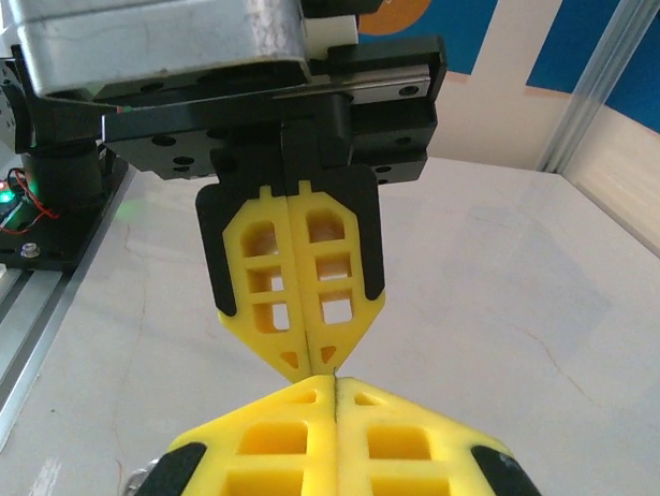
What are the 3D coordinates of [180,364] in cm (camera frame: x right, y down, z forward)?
(-10.8, 8.4, 30.4)

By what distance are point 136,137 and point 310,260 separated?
6.0cm

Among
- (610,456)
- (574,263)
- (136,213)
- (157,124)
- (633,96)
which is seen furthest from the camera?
(633,96)

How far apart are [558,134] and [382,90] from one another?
812mm

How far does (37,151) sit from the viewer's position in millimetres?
356

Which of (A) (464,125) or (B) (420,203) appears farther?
(A) (464,125)

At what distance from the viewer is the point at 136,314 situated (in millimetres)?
332

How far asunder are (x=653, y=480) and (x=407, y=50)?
1.172 feet

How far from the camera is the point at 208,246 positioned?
123mm

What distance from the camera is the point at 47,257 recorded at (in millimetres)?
352

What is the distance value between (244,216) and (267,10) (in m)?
0.067

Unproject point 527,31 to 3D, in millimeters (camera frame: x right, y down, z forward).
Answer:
(324, -354, 682)

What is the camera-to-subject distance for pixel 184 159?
0.450ft

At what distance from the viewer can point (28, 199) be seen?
390 millimetres

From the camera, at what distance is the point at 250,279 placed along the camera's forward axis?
0.125 metres

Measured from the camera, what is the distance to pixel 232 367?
310 mm

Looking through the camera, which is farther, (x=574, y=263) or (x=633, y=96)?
(x=633, y=96)

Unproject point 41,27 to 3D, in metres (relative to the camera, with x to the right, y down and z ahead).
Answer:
(-0.044, -0.034, 0.064)

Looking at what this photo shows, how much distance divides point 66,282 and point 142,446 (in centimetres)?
16.6

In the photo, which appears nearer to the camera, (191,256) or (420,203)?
(191,256)

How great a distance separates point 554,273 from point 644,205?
0.287 meters

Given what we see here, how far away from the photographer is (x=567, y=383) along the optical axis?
0.361 meters

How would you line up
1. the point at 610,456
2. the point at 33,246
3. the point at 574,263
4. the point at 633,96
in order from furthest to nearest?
the point at 633,96, the point at 574,263, the point at 33,246, the point at 610,456
